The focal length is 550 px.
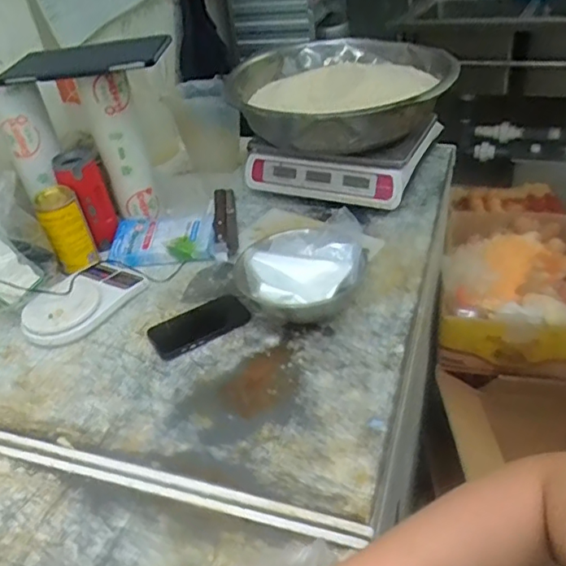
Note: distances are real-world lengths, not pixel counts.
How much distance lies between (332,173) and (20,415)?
0.68 metres

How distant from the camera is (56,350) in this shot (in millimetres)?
856

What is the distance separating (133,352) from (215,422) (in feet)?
0.66

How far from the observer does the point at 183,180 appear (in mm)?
1339

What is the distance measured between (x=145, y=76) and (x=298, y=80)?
406 mm

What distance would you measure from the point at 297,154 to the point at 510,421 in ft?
2.55

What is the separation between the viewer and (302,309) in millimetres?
774

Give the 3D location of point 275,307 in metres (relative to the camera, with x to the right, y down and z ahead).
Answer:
(-0.011, 0.035, 0.791)

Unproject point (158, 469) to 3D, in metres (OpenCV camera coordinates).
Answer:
(-0.148, 0.223, 0.661)

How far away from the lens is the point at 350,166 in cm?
105.6

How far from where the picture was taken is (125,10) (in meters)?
1.76

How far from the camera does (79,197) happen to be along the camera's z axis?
3.324ft

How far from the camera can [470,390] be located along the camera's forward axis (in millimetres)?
1224

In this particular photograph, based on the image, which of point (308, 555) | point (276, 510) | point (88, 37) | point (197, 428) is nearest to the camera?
point (308, 555)

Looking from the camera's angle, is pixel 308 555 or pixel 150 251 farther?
pixel 150 251

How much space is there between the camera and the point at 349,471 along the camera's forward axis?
63.4cm

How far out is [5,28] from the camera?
3.733 ft

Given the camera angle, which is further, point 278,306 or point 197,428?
point 278,306

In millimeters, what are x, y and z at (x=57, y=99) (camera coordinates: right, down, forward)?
(-528, -429, 1293)

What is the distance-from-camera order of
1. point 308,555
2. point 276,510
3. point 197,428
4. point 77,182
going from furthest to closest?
1. point 77,182
2. point 197,428
3. point 276,510
4. point 308,555

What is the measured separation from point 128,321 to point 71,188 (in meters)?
0.29

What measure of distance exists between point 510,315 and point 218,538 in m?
0.80
